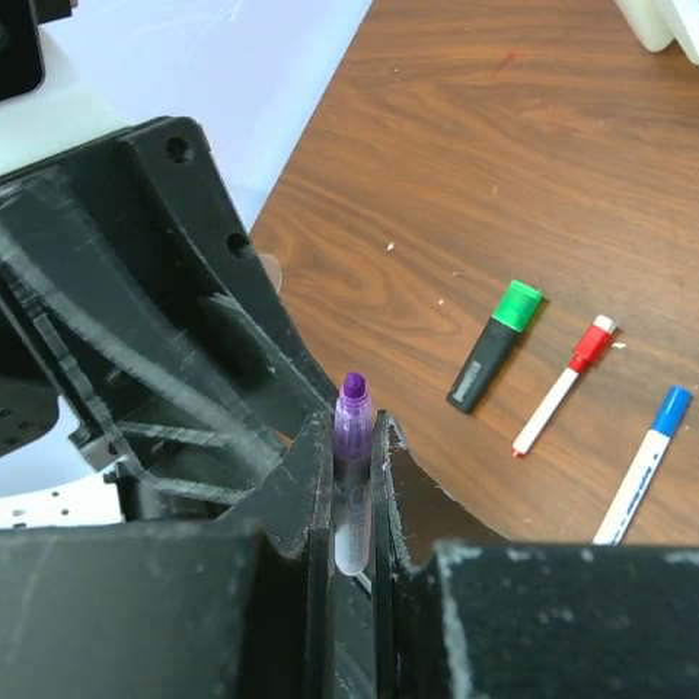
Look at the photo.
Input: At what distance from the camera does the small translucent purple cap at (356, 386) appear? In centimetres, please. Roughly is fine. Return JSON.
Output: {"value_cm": 12}
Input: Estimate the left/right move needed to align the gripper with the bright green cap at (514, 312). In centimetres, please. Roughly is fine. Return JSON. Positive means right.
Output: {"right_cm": 11}
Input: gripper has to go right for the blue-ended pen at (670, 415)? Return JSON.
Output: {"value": true}
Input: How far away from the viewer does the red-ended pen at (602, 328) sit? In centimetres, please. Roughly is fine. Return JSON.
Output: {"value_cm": 38}
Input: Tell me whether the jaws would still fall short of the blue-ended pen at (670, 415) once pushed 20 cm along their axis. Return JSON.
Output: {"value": false}
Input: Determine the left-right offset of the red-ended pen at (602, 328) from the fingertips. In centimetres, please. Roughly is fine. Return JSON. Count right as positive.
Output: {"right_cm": 16}
